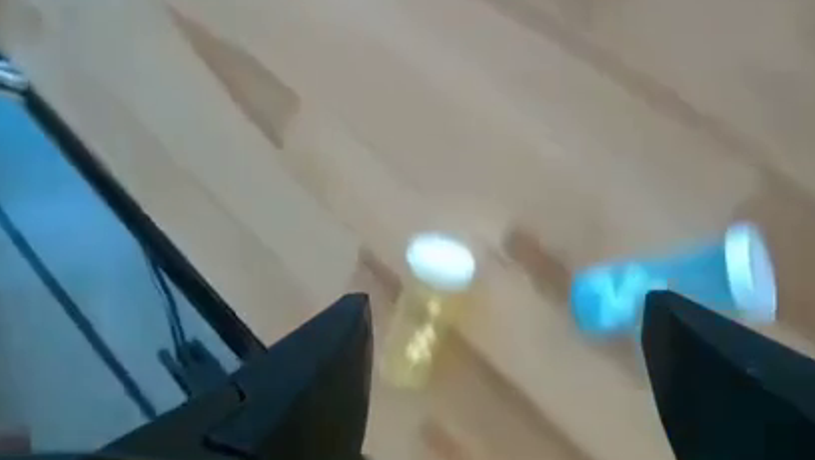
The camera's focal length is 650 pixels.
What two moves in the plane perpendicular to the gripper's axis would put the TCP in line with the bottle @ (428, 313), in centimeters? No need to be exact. 2 to the left / 9 down
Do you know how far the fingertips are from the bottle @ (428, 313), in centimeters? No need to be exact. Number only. 18
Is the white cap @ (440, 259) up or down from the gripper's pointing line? down
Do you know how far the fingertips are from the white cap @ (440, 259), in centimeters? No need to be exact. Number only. 16
